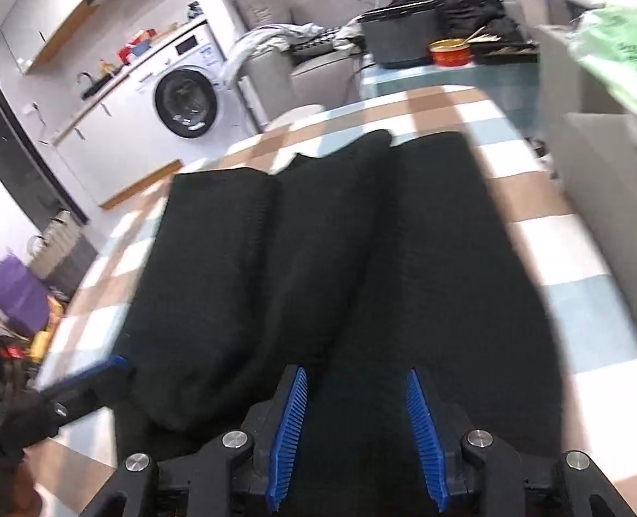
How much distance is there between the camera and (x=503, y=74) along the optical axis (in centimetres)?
74.9

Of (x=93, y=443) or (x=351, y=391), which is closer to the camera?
(x=351, y=391)

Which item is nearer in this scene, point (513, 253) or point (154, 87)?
point (513, 253)

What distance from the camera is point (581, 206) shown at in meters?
0.219

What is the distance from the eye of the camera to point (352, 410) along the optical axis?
0.162 metres

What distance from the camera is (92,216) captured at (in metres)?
2.499

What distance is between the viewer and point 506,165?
26.1cm

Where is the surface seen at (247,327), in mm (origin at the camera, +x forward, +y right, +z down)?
(218, -48, 45)

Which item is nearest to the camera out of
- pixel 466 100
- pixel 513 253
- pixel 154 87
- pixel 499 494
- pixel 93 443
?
pixel 499 494

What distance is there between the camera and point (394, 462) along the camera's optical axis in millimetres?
135

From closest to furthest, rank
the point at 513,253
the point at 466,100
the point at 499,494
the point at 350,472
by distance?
the point at 499,494
the point at 350,472
the point at 513,253
the point at 466,100

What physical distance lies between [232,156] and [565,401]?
58.2 cm

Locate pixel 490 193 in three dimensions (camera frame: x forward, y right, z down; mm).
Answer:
(231, 130, -53)

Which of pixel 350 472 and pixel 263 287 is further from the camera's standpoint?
pixel 263 287

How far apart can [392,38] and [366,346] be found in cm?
104.4

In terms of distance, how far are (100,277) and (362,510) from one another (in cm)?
53.8

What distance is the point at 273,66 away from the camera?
1.454m

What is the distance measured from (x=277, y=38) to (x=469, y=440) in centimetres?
179.3

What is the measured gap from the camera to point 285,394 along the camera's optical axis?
0.106 meters

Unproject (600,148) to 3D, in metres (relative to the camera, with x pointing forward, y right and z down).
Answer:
(0.167, 0.196, -0.088)

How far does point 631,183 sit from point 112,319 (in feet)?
1.747

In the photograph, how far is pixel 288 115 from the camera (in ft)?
5.036

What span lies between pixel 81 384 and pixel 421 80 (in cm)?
101.7
